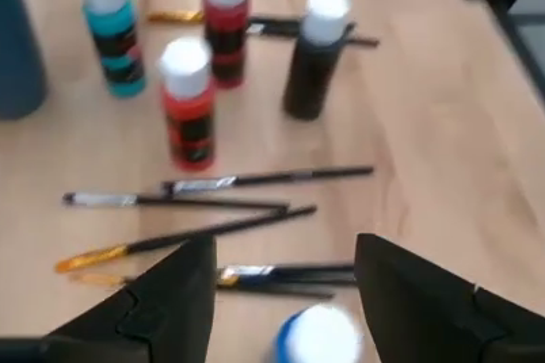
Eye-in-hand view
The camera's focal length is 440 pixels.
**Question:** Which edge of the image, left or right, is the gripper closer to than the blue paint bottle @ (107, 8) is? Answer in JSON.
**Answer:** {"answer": "right"}

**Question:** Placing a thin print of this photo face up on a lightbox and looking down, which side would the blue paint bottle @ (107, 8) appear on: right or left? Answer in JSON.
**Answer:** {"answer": "left"}

